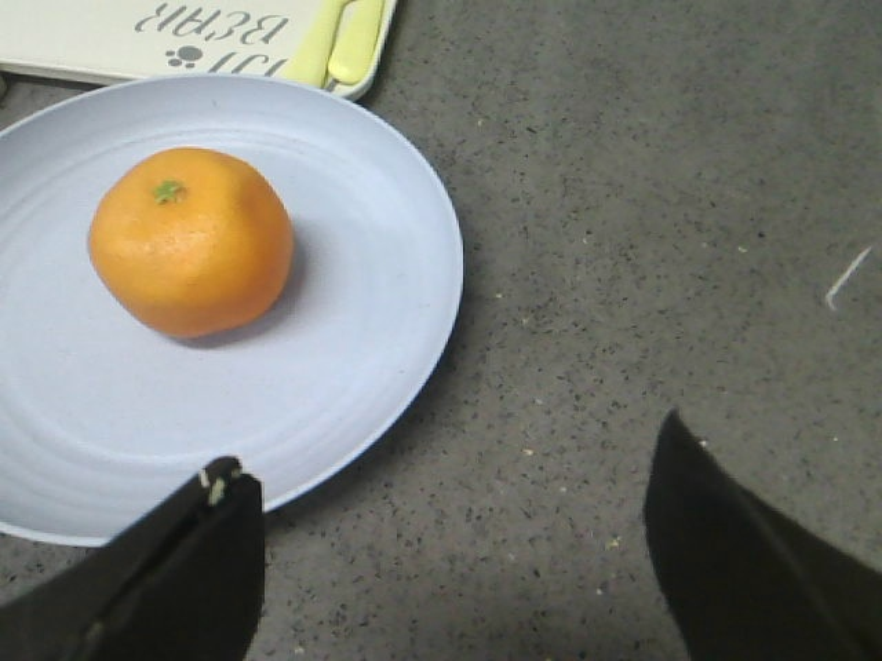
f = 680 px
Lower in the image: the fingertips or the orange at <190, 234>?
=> The fingertips
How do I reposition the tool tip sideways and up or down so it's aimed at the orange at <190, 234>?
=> Left by 90 mm, then up by 14 mm
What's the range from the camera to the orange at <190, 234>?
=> 237 mm
